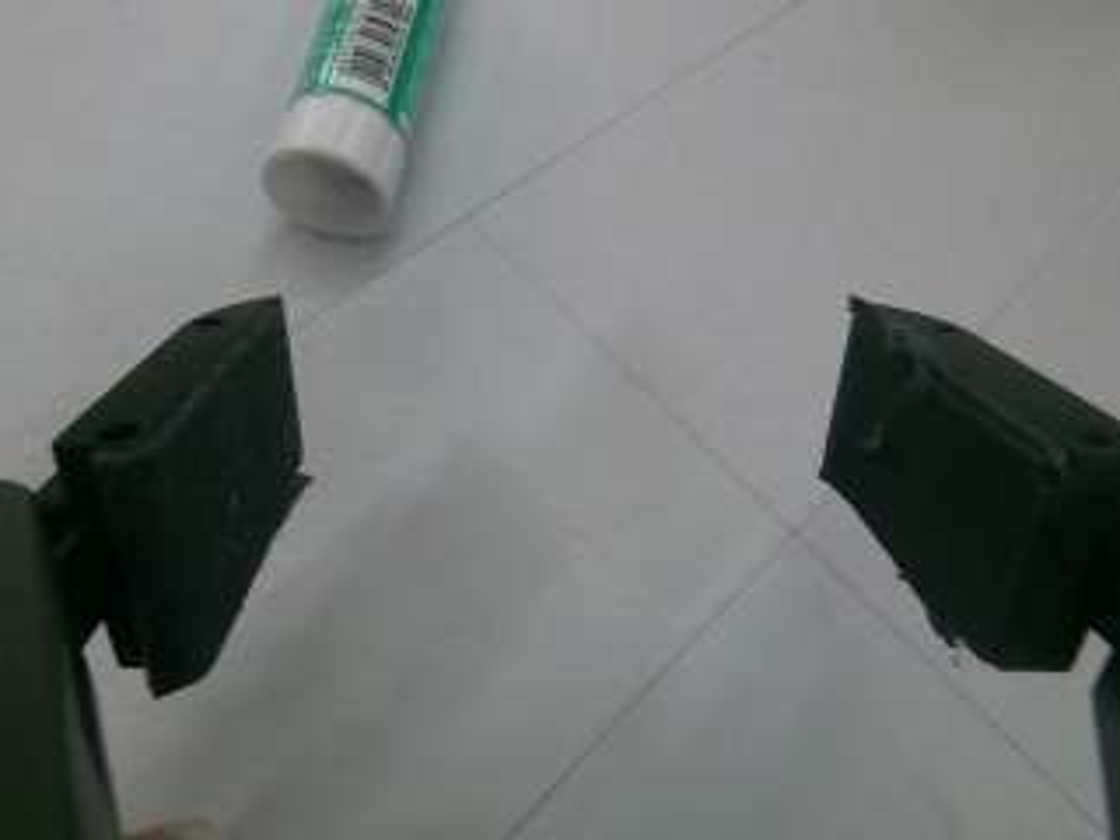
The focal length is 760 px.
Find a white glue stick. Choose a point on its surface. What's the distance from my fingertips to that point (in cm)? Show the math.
Where the fingertips would meet: pixel (548, 387), depth ≈ 10.8 cm
White glue stick: pixel (337, 162), depth ≈ 13.8 cm
Forward = object depth - fingertip depth = 13.8 - 10.8 = 3.0 cm
Right of the fingertips ≈ -3.7 cm
Down from the fingertips ≈ -4.2 cm
Total distance = sqrt(forward^2 + right^2 + down^2) = sqrt(3.0^2 + (-3.7)^2 + (-4.2)^2) = 6.4 cm
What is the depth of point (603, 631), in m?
0.128
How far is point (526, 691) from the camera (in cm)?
12.3
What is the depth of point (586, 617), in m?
0.129
